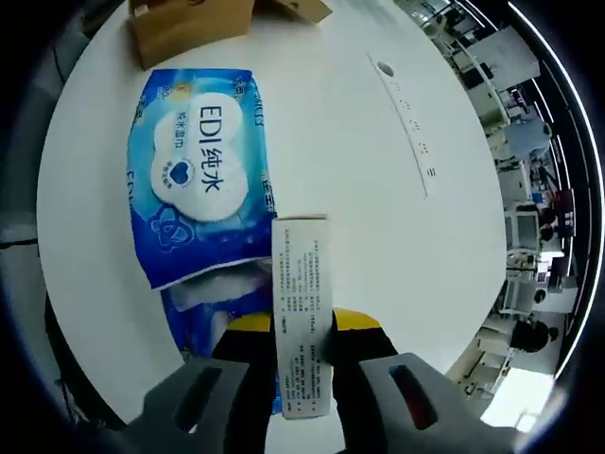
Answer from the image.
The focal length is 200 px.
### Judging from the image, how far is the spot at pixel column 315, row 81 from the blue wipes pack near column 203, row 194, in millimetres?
201 mm

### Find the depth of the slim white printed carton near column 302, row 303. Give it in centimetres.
8.7 cm

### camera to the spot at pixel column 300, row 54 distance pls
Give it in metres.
0.207 m

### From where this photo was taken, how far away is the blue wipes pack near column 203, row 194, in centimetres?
12.3 cm

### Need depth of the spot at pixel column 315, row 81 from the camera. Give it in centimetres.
20.9 cm

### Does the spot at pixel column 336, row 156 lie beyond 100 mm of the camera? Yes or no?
yes

